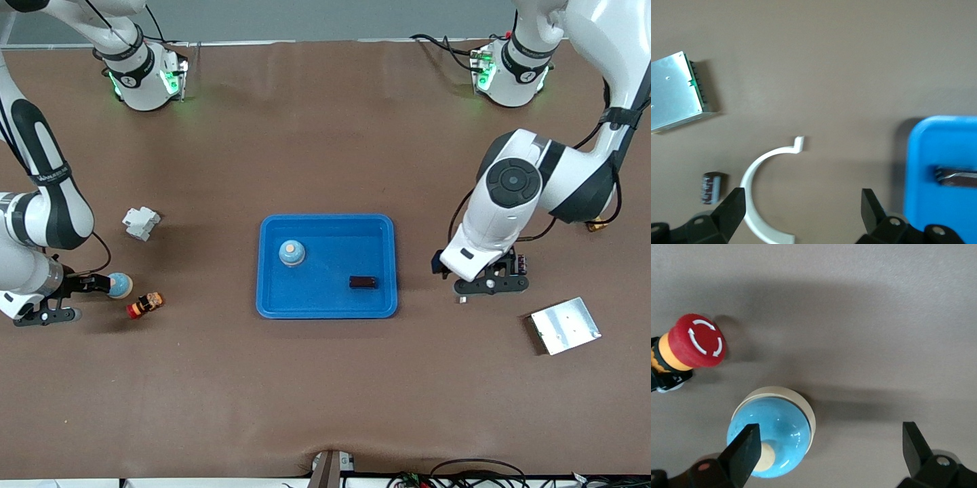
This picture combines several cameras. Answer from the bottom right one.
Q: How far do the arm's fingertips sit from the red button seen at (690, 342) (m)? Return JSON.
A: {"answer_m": 0.105}
